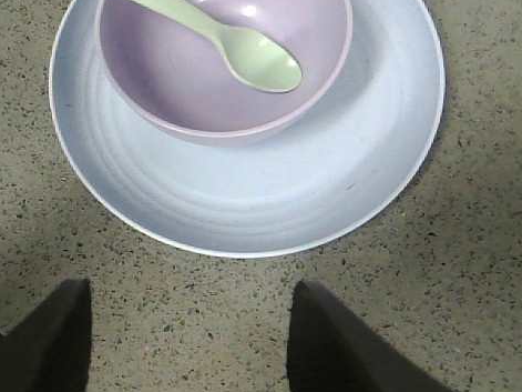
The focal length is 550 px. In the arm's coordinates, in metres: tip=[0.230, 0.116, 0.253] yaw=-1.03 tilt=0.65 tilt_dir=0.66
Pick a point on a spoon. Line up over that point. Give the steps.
Spoon: at (256, 61)
Where the gripper would land: (215, 330)
Gap right in the image: about 0.023 m
Gap up in the image: about 0.153 m
Image right, in the arm's axes = (cos(yaw), sin(yaw)) = (cos(-1.03), sin(-1.03)) = (0.515, -0.857)
Image up, in the arm's axes = (-sin(yaw), cos(yaw)) = (0.857, 0.515)
Move = gap right * image right + gap up * image up = 0.023 * (0.515, -0.857) + 0.153 * (0.857, 0.515) = (0.143, 0.059) m
Goal = tip + move = (0.230, 0.116) + (0.143, 0.059) = (0.373, 0.175) m
Distance to move = sqrt(0.143^2 + 0.059^2) = 0.155 m
Already lined up (within 0.02 m)? 0.155 >= 0.02, so no
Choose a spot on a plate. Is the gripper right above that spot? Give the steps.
Plate: at (284, 194)
Where the gripper would land: (215, 330)
Gap right in the image: about 0.038 m
Gap up in the image: about 0.075 m
Image right, in the arm's axes = (cos(yaw), sin(yaw)) = (cos(-1.03), sin(-1.03)) = (0.515, -0.857)
Image up, in the arm's axes = (-sin(yaw), cos(yaw)) = (0.857, 0.515)
Move = gap right * image right + gap up * image up = 0.038 * (0.515, -0.857) + 0.075 * (0.857, 0.515) = (0.084, 0.006) m
Goal = tip + move = (0.230, 0.116) + (0.084, 0.006) = (0.314, 0.122) m
Distance to move = sqrt(0.084^2 + 0.006^2) = 0.084 m
Lined up (within 0.02 m)? 0.084 >= 0.02, so no
